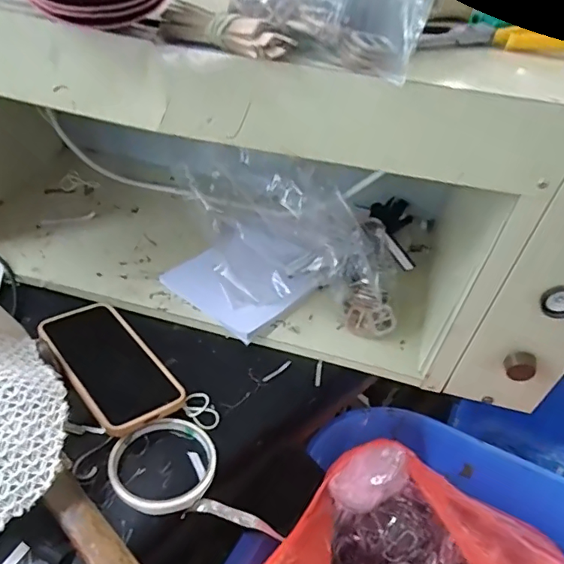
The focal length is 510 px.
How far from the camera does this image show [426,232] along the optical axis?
0.711 metres

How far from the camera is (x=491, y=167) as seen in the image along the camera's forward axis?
14.40 inches

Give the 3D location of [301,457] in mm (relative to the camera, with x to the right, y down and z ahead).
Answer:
(19, 187, 513)

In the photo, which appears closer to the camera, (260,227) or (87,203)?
(260,227)

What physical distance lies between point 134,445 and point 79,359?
0.531ft

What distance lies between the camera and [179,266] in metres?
0.576

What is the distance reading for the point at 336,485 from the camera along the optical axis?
17.51 inches

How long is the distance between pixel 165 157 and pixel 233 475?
0.303 meters

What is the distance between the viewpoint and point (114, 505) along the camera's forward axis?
0.367 metres

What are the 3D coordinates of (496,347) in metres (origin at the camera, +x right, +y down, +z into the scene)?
(0.188, 0.062, 0.458)

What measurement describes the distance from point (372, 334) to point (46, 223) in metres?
0.416

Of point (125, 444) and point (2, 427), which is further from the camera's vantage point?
point (125, 444)

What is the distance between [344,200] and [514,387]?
251mm

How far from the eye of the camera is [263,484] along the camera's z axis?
1.532ft

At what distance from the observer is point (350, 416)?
0.598 metres

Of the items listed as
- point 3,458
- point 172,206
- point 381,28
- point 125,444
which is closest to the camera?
point 3,458

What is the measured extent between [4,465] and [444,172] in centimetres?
36.8

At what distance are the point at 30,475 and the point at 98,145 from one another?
21.43 inches

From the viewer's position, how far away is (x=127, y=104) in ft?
1.357

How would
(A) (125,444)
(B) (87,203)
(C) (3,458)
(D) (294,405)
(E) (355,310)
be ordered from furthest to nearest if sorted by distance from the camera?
(B) (87,203) → (E) (355,310) → (D) (294,405) → (A) (125,444) → (C) (3,458)

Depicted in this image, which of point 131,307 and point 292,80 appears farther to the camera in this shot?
point 131,307

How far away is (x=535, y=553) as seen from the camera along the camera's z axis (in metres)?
0.494

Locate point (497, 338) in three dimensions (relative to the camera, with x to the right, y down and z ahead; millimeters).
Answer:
(185, 53, 452)
